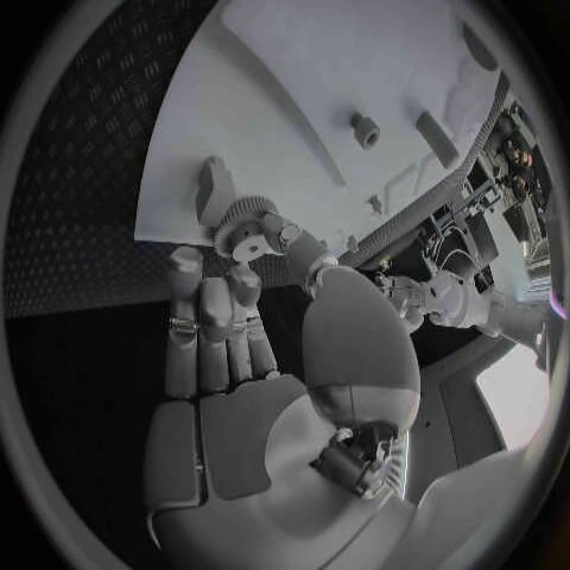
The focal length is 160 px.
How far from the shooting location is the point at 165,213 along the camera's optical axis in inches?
3.33

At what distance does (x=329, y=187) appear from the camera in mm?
137

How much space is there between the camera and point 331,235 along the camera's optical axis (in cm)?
24.7

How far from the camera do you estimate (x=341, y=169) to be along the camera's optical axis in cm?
10.3

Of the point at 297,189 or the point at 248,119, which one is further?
the point at 297,189

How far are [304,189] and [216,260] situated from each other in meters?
0.111

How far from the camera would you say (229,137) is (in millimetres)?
66

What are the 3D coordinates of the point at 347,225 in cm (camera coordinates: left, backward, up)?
(-10.6, -23.5, 7.5)

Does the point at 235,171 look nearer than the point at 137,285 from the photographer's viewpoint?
Yes

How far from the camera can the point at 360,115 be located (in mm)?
63

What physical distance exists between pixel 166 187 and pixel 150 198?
0.041ft

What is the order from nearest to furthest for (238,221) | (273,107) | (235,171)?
1. (273,107)
2. (235,171)
3. (238,221)

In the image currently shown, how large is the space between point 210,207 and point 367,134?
8.3 centimetres

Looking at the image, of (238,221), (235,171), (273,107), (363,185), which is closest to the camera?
(273,107)

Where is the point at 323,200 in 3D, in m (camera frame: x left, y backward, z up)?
(-0.044, -0.152, 0.069)

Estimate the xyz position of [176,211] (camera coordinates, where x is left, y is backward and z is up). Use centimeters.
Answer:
(6.9, -8.9, 3.8)

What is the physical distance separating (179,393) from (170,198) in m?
0.090

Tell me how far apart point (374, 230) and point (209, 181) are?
38.0 centimetres

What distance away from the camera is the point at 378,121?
7.8cm

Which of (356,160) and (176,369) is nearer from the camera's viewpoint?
(176,369)

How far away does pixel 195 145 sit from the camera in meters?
0.061

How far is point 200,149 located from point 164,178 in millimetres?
24

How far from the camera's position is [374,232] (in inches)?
13.47
